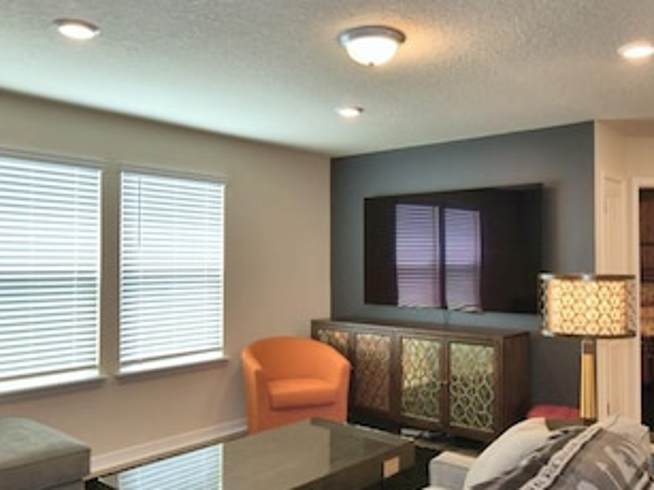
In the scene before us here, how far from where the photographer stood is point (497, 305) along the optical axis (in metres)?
4.51

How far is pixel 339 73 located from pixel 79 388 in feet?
8.65

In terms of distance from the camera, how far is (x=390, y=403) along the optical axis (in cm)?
475

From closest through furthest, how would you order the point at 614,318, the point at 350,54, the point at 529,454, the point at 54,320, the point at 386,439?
the point at 529,454, the point at 614,318, the point at 350,54, the point at 386,439, the point at 54,320

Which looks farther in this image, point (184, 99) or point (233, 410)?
point (233, 410)

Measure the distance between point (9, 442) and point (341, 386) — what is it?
2224 mm

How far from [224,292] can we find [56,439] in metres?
2.02

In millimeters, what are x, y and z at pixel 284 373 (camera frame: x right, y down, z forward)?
(-326, 1038, 4801)

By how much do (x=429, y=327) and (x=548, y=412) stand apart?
1334 mm

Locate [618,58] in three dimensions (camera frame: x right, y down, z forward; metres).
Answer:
(1.41, -0.89, 2.78)

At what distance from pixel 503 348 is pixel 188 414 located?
2.41 m

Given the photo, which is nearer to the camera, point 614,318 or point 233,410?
point 614,318

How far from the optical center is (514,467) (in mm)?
1529

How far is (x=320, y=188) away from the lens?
569 cm

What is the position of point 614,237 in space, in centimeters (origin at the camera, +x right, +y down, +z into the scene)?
(222, -5, 443)

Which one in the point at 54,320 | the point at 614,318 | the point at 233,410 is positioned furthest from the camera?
the point at 233,410

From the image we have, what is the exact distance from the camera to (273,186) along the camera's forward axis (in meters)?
5.26

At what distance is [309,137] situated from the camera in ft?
15.7

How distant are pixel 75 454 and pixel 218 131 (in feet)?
8.32

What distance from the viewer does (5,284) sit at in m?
3.72

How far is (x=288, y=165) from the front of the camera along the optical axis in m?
5.38

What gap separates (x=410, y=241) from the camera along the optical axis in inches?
199
